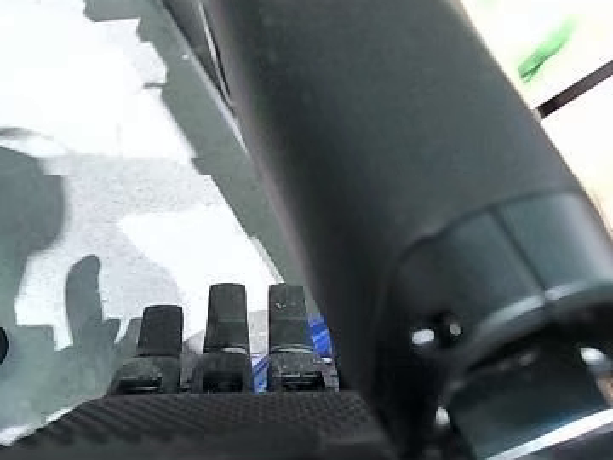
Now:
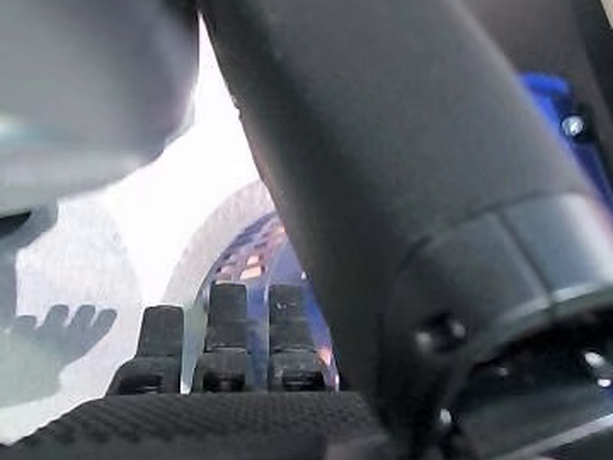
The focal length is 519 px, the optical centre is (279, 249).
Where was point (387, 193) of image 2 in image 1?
on the gripper
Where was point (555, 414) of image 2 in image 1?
on the gripper
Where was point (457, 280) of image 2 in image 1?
on the gripper
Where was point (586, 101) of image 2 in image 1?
hidden
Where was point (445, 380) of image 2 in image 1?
on the gripper
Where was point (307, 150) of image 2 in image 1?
on the gripper
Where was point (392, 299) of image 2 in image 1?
on the gripper
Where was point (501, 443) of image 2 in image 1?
on the gripper
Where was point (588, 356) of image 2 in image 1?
on the gripper
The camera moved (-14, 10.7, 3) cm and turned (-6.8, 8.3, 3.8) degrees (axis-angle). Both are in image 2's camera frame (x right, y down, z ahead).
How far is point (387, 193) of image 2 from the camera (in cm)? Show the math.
Same point in image 1: it moves with the camera, so can't triangulate
Estimated depth ≈ 5.4 cm
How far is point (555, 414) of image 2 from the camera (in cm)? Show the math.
Same point in image 1: it moves with the camera, so can't triangulate
Estimated depth ≈ 5.5 cm
